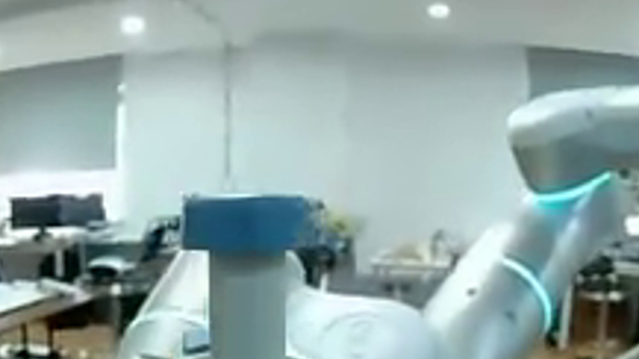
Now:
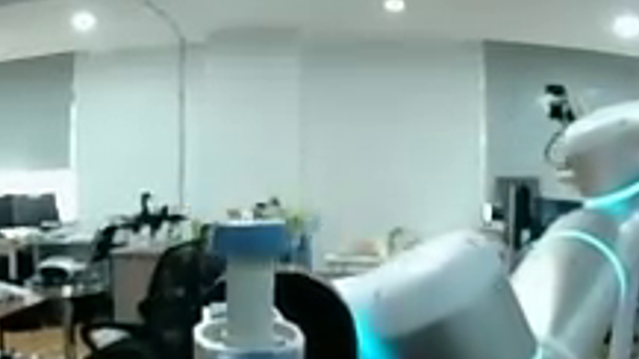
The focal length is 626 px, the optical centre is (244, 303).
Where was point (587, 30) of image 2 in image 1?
[628, 37]
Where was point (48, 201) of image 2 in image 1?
[95, 201]
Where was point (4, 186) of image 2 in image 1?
[52, 186]
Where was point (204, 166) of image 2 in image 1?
[250, 168]
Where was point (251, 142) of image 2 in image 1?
[297, 145]
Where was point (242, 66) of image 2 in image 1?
[288, 70]
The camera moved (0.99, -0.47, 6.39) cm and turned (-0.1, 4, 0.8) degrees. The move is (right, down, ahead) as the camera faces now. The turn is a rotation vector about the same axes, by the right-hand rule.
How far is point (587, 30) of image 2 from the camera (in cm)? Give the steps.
In image 1: (628, 37)
Lens distortion: too large to triangulate
Depth ≈ 406.2 cm
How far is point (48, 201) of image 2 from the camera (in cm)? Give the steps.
In image 1: (95, 201)
Lens distortion: too large to triangulate
Depth ≈ 564.9 cm
